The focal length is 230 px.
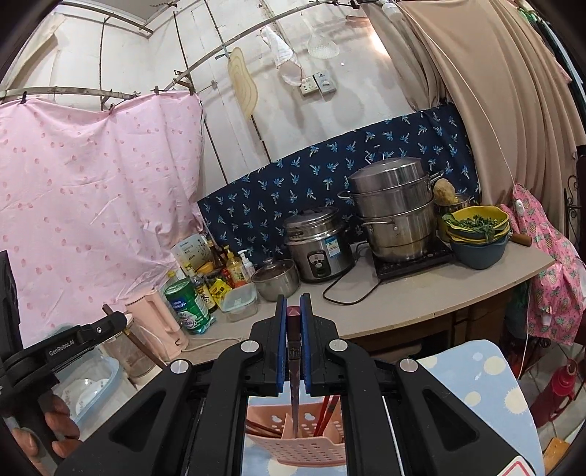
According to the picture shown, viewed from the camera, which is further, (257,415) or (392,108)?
(392,108)

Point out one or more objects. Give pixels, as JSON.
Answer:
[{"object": "blue dotted table", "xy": [487, 381]}, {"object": "red chopsticks", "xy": [324, 412]}]

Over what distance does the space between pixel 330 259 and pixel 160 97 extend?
1180mm

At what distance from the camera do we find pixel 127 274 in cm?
69.3

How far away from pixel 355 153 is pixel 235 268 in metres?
0.768

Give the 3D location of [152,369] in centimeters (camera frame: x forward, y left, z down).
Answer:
(50.4, 42.1, 36.6)

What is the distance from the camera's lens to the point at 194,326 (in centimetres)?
79.5

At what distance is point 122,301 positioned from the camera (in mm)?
639

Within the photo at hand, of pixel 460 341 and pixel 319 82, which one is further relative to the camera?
pixel 319 82

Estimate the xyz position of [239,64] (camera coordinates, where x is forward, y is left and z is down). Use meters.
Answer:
(0.754, 0.248, -0.816)

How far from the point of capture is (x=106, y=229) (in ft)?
2.038

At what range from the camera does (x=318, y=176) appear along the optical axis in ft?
3.303

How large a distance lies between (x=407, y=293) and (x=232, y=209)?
0.937 m

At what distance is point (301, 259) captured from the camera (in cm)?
87.0

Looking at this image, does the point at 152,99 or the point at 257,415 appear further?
the point at 152,99

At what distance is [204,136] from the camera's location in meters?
1.155

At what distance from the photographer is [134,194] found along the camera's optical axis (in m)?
0.819

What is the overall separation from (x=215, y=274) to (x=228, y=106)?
0.926m
